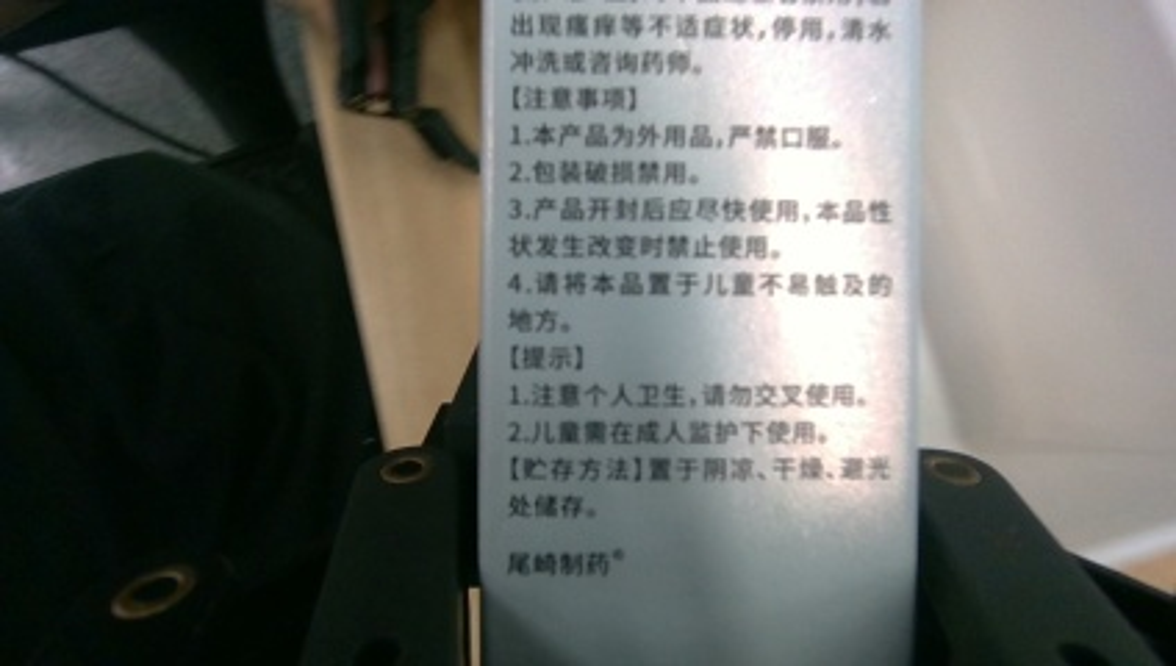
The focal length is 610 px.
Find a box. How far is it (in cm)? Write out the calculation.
Pixel: (694, 303)
Edges: (484, 331), (914, 334)
Apparent size = √((914 − 484)² + (334 − 331)²) = 430 px
Real size ≈ 4.6 cm
Depth = focal length × real size ÷ apparent size = 610 × 4.6 ÷ 430 = 6.5 cm
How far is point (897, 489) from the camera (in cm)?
6.5
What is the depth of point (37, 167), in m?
1.051
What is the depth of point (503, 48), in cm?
6.3
